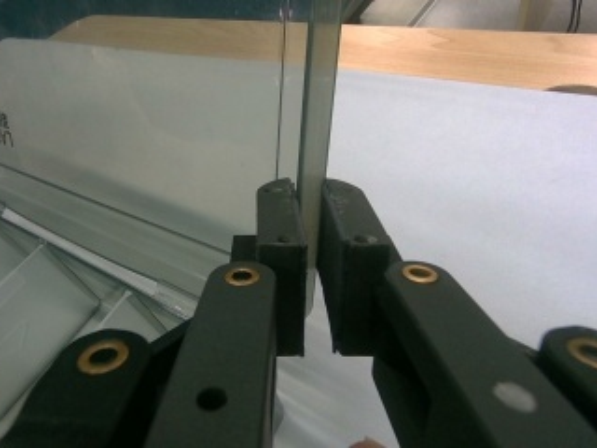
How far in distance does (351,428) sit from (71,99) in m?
0.16

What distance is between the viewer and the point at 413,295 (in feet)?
0.22

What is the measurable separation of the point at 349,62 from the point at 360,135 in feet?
0.39

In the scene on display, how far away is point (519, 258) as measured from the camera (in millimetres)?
153

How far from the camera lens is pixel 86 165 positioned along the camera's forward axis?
6.30 inches

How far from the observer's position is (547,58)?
0.27 metres

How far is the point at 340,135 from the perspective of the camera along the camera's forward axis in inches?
8.60

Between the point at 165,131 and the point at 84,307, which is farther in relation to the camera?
the point at 84,307

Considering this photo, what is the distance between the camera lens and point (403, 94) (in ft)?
0.76

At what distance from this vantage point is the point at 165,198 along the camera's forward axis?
14.2 cm

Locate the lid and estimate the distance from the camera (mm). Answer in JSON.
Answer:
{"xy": [135, 122], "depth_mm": 140}

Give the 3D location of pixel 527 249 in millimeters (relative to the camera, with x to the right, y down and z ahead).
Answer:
(85, 9, 155)

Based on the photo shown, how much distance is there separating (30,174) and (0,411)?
0.10 meters

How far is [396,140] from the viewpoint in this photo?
0.21m

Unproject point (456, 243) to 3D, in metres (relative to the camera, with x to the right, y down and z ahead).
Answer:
(0.061, 0.008, 0.162)

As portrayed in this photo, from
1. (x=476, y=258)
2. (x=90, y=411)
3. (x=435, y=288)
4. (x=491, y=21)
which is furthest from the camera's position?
(x=491, y=21)

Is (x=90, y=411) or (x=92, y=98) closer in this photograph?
(x=90, y=411)

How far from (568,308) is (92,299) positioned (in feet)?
0.58
